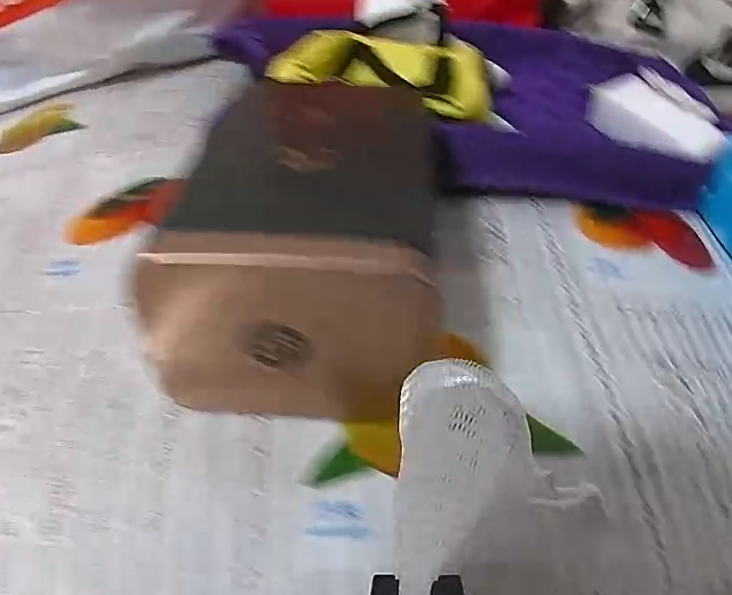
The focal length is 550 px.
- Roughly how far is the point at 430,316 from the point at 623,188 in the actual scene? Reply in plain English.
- In the real scene, the point at 430,316 and the point at 623,188 are separated by 0.185 m, point to point.
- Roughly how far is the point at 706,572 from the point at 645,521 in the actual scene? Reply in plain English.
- In the real scene, the point at 706,572 and the point at 645,521 are separated by 0.028 m, point to point.
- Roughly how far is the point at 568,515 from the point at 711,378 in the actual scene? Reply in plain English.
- In the real scene, the point at 568,515 and the point at 711,378 are separated by 0.101 m, point to point.
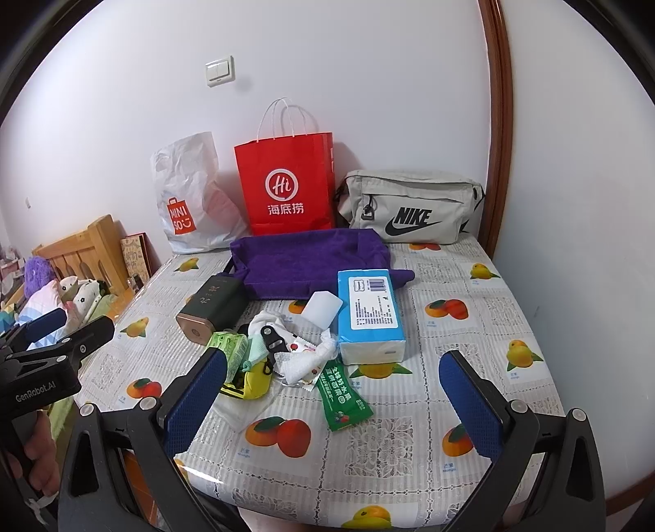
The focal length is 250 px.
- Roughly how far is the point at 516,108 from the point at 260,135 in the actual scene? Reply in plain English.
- In the real scene, the point at 516,108 and the point at 260,135 are separated by 0.741 m, point to point.
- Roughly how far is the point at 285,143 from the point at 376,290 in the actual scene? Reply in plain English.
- In the real scene, the point at 285,143 and the point at 376,290 are separated by 0.403 m, point to point.
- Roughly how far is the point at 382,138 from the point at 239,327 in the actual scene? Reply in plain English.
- In the real scene, the point at 382,138 and the point at 239,327 are separated by 0.594 m, point to point.
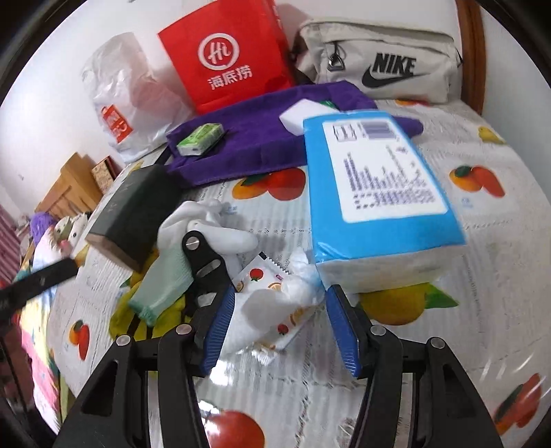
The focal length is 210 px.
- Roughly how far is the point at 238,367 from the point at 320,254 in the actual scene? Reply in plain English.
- In the real scene, the point at 238,367 and the point at 320,254 are separated by 0.099 m, point to point.
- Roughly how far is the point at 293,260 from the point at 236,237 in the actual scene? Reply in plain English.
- In the real scene, the point at 293,260 and the point at 236,237 are separated by 0.047 m, point to point.
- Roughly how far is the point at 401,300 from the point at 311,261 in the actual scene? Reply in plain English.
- In the real scene, the point at 401,300 and the point at 311,261 are separated by 0.070 m, point to point.
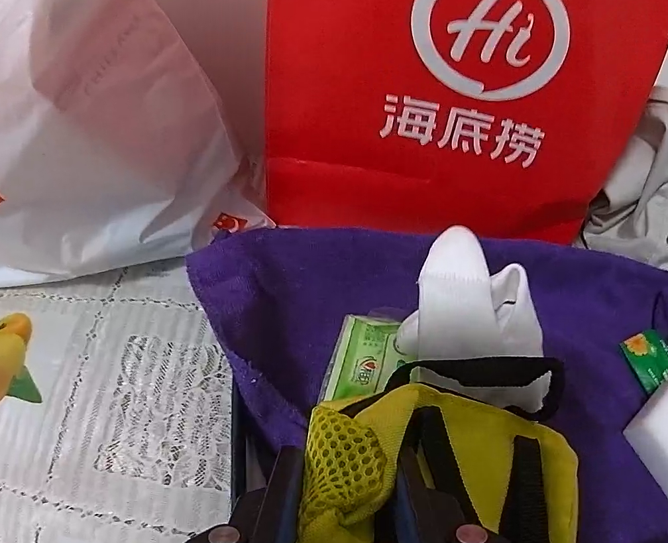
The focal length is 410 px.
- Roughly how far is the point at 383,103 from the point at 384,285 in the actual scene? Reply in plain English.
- In the real scene, the point at 383,103 and the point at 384,285 are separated by 0.102 m, point to point.
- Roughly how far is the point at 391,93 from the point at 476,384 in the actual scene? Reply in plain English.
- In the real scene, the point at 391,93 and the point at 476,384 are separated by 0.158 m, point to point.
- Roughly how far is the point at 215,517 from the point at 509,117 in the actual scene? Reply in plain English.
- In the real scene, the point at 215,517 and the point at 509,117 are separated by 0.252 m, point to point.
